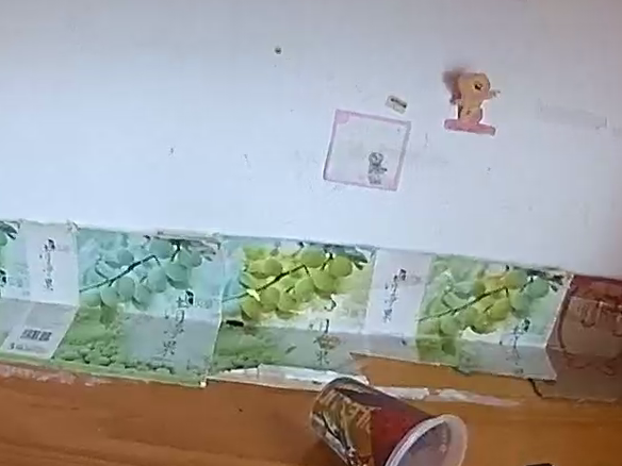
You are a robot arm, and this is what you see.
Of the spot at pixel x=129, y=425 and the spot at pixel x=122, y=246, the spot at pixel x=122, y=246 is higher.
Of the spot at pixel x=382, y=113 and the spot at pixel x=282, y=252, the spot at pixel x=282, y=252 is lower.
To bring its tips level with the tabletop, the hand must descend 29 centimetres.
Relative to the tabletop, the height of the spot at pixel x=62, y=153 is 18 centimetres.
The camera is 39 centimetres above the tabletop.
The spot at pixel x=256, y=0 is 33 centimetres above the tabletop.
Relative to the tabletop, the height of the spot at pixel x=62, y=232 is 9 centimetres.
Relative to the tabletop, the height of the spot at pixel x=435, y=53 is 30 centimetres.
